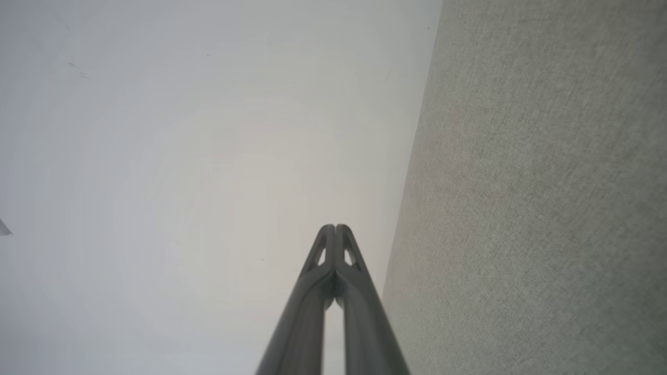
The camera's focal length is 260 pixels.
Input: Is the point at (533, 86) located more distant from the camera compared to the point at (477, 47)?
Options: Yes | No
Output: No
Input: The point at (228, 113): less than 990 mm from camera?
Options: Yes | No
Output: Yes
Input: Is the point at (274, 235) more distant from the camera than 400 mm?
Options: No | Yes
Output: Yes
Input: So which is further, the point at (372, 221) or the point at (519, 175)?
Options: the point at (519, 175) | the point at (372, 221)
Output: the point at (372, 221)
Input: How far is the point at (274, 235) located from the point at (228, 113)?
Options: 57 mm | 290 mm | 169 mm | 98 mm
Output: 290 mm
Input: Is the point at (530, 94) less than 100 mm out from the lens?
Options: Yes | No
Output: No
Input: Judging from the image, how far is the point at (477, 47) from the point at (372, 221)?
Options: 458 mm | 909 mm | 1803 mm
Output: 458 mm
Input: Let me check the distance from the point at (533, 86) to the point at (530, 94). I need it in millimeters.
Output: 5 mm
